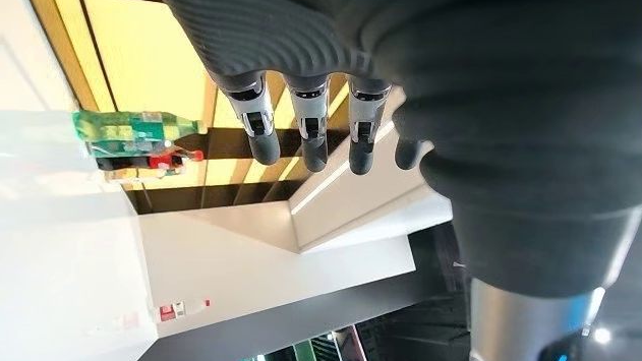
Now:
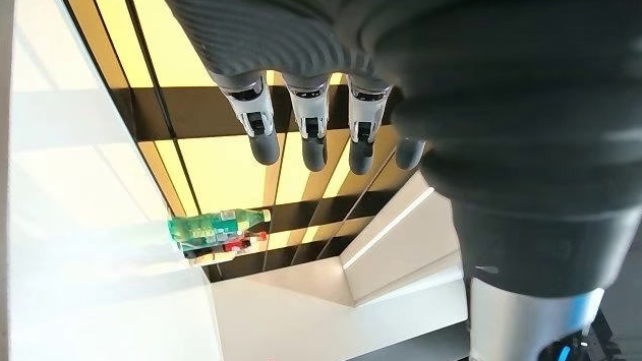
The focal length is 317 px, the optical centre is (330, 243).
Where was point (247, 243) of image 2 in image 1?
[178, 161]
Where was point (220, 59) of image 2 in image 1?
on the gripper
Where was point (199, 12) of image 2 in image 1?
on the gripper
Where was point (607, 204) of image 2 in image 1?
on the gripper
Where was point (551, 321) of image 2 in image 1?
on the gripper
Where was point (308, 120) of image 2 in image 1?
on the gripper
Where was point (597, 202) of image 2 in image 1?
on the gripper
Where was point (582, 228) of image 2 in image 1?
on the gripper
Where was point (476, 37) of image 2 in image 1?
on the gripper
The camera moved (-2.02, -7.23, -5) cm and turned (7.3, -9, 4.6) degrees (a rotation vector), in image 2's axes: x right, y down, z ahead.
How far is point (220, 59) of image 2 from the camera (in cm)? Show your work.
Same point in image 1: it moves with the camera, so can't triangulate
Estimated depth ≈ 8.3 cm
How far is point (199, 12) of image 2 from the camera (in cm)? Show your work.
Same point in image 1: it moves with the camera, so can't triangulate
Estimated depth ≈ 6.8 cm
